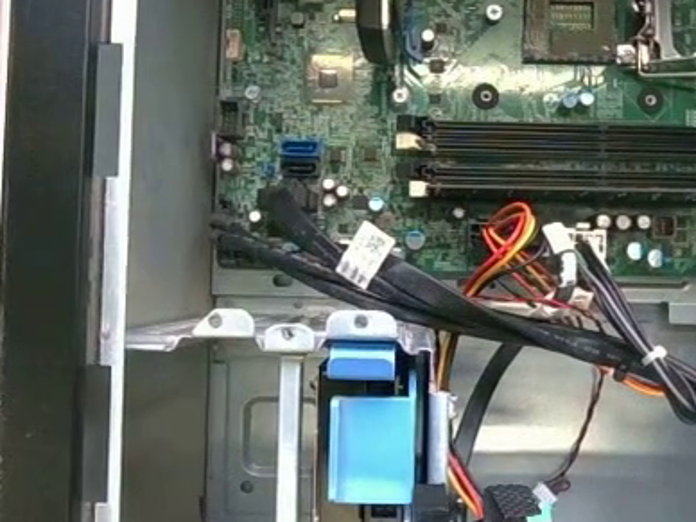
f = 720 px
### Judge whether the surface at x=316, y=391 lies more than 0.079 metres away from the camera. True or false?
true

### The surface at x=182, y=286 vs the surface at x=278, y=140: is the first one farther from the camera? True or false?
false

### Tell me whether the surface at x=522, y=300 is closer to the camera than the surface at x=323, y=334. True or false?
false

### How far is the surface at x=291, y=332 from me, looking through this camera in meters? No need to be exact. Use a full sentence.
From where the picture was taken, the surface at x=291, y=332 is about 0.18 metres away.

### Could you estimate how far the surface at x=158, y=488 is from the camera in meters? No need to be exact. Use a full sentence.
The surface at x=158, y=488 is at a depth of 0.27 metres.

